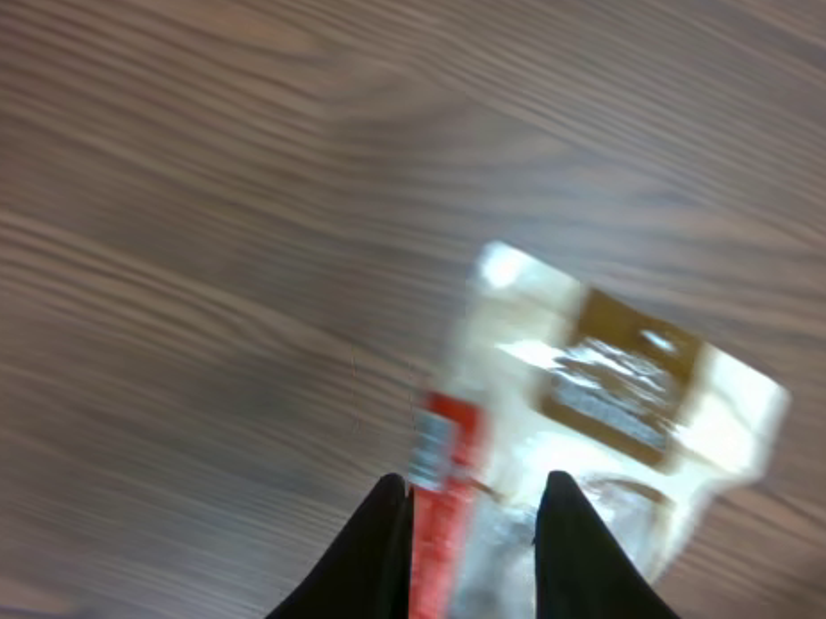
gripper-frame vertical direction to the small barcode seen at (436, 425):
down
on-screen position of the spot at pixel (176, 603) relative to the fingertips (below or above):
below
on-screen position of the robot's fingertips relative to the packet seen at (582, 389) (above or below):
below
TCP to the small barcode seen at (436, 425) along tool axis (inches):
6
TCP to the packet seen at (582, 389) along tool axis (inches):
6
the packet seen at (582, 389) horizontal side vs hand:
right
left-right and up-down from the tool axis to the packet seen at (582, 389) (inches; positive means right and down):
(2, 3)
